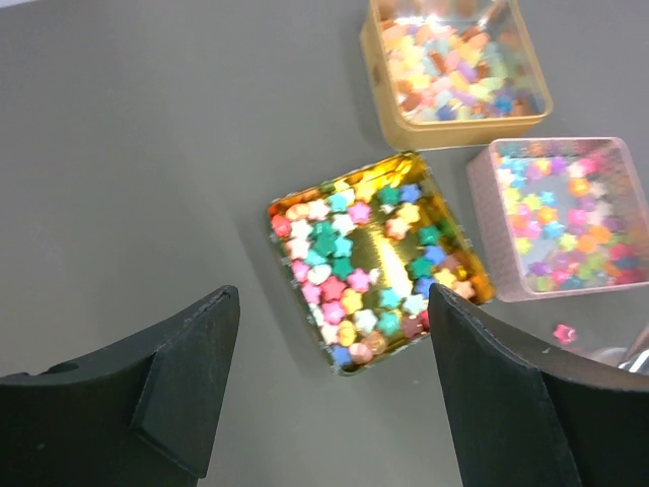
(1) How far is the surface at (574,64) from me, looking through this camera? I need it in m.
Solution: 0.546m
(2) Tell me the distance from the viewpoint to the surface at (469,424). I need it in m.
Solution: 0.103m
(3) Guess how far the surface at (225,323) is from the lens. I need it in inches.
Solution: 5.2in
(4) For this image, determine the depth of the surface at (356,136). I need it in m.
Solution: 0.458m
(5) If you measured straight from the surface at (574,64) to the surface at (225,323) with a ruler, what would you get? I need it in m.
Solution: 0.624m
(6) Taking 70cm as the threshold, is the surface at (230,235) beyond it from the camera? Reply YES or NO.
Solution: NO
